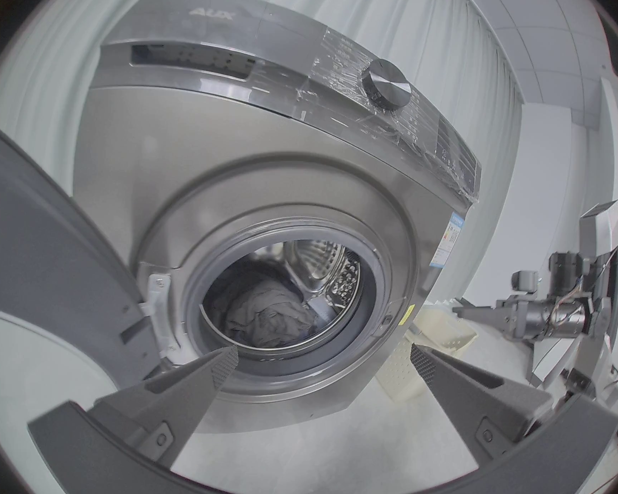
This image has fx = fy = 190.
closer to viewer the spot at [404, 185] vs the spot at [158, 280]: the spot at [158, 280]
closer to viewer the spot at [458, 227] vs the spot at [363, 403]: the spot at [458, 227]
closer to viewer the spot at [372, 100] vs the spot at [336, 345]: the spot at [372, 100]
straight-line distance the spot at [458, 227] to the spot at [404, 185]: 7.7 inches
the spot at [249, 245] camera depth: 7.2 inches
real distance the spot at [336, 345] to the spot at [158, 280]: 13.5 inches
